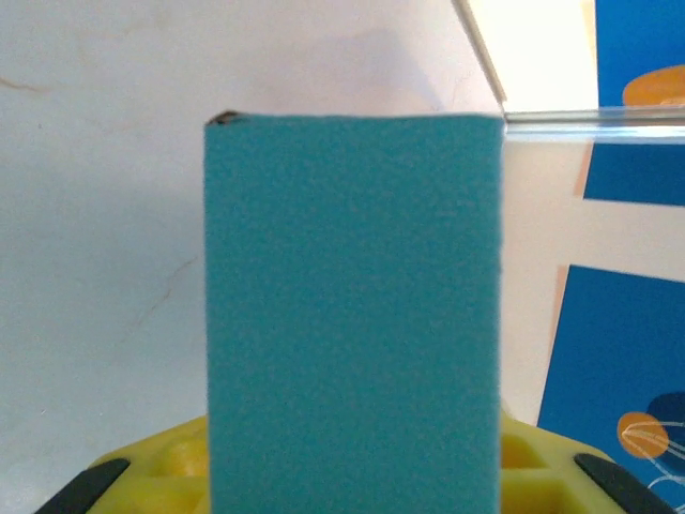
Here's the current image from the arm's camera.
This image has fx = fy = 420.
Need the closer of pixel <86, 447> and pixel <189, 373> to the camera. Answer in a sentence.
Pixel <86, 447> is nearer the lens.

I want to know how far pixel <18, 91> is from the camera. I need it in centimeters. Answer in a sentence.
The camera is 15.7 centimeters from pixel <18, 91>.

ok so pixel <299, 456> and pixel <107, 108>, which one is further away from the camera in this shot
Tell me briefly.
Farther: pixel <107, 108>

Tell me how far into the scene pixel <60, 108> sits, measured from the camera. I need it in centimeters. Tell me briefly.
Looks like 16.9 centimeters.

Calculate the distance from pixel <60, 108> to pixel <107, 108>. I need it in centimeters. Tell me briefly.
Best guess: 1.9 centimeters.

